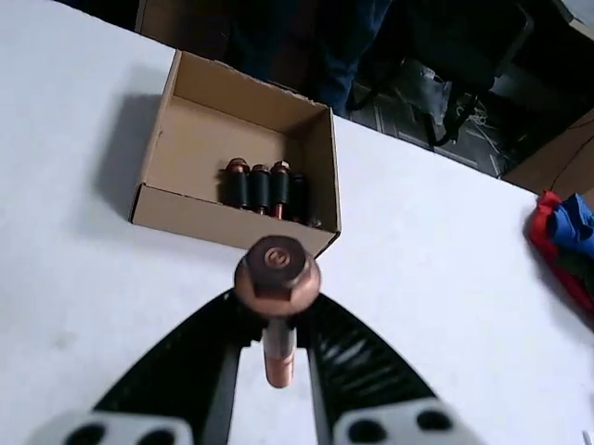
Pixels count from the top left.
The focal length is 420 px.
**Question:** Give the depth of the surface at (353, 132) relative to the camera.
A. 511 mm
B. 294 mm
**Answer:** A

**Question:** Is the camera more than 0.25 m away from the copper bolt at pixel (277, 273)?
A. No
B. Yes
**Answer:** A

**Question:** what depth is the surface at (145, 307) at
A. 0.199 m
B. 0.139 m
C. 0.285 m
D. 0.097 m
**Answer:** C

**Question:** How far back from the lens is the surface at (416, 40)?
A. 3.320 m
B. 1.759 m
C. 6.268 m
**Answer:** B

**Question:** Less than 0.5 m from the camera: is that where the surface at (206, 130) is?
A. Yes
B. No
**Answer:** A

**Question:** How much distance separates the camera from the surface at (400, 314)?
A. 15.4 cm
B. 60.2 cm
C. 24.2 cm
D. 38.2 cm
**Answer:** D

